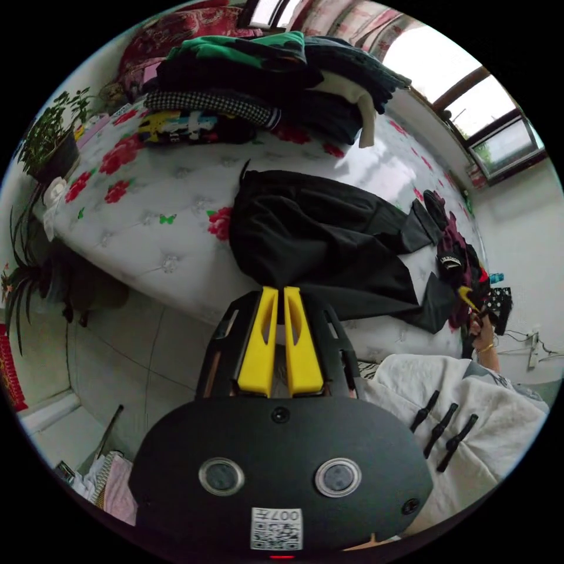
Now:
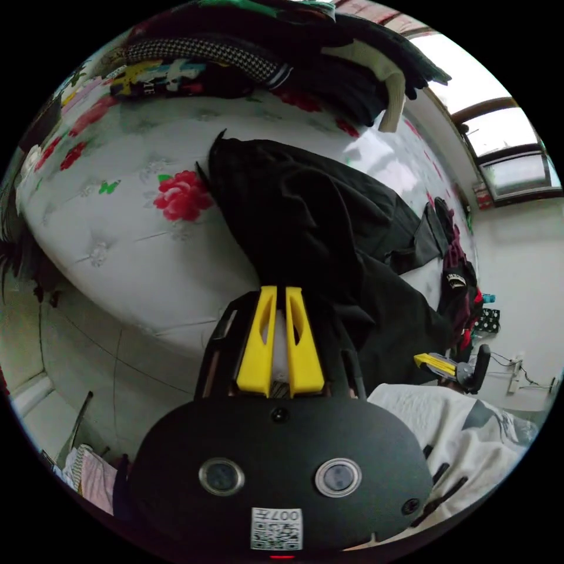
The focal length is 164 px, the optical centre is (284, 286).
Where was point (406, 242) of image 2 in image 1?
[393, 236]
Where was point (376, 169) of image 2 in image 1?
[362, 180]
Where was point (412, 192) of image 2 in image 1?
[398, 192]
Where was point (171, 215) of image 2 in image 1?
[221, 236]
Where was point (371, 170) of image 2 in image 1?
[357, 181]
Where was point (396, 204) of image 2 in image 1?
[378, 205]
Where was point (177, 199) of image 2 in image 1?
[223, 226]
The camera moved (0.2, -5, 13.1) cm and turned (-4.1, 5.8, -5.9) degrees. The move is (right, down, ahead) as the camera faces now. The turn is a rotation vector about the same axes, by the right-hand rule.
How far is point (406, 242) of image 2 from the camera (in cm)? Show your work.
Match in image 1: (393, 236)
Lens distortion: too large to triangulate
Depth ≈ 37.7 cm
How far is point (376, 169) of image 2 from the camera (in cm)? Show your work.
Match in image 1: (362, 180)
Lens distortion: too large to triangulate
Depth ≈ 38.4 cm
